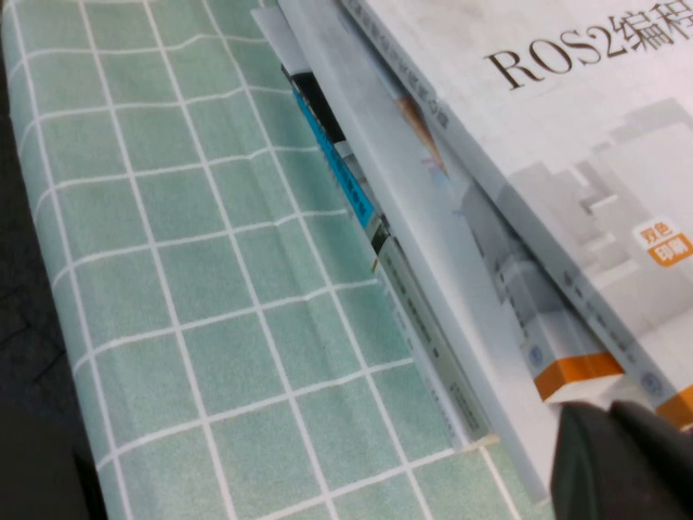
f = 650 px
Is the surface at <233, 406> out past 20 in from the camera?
no

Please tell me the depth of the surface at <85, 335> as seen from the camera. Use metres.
0.303 m

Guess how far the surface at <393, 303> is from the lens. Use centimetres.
33.4 cm

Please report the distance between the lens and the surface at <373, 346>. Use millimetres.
327 mm

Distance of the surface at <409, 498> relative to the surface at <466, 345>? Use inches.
3.6 in

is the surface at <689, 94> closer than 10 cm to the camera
no

